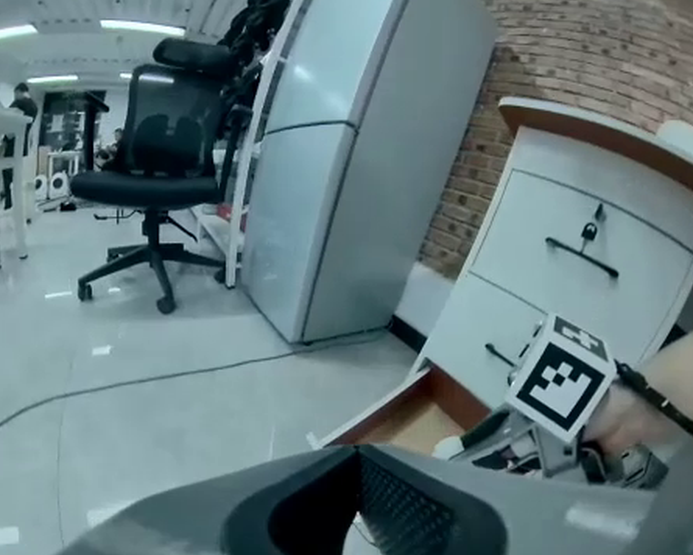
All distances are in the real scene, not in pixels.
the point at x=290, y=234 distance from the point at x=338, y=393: 493 mm.
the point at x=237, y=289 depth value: 1047 mm.
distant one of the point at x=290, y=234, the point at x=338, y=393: The point at x=290, y=234.
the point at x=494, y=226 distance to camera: 368 mm.
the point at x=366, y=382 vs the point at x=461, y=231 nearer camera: The point at x=366, y=382.
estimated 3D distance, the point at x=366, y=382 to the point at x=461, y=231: 695 mm.
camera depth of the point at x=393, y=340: 1006 mm.
